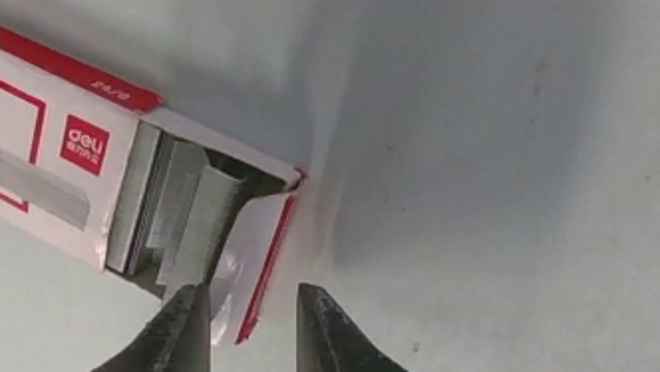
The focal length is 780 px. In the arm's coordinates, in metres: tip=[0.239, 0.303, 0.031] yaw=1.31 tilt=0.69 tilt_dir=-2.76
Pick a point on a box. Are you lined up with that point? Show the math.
Box: at (74, 152)
Going straight down, the gripper lands at: (251, 304)
Offset right in the image ≈ -0.033 m
Offset up in the image ≈ 0.030 m
Image right, in the arm's axes = (cos(yaw), sin(yaw)) = (cos(1.31), sin(1.31)) = (0.258, 0.966)
Image up, in the arm's axes = (-sin(yaw), cos(yaw)) = (-0.966, 0.258)
Move = offset right × image right + offset up × image up = -0.033 × (0.258, 0.966) + 0.030 × (-0.966, 0.258) = (-0.037, -0.024) m
New position = tip + move = (0.239, 0.303) + (-0.037, -0.024) = (0.202, 0.279) m
Distance to move = √((-0.037)² + (-0.024)²) = 0.044 m
Lined up (within 0.02 m)? 0.044 ≥ 0.02, so no
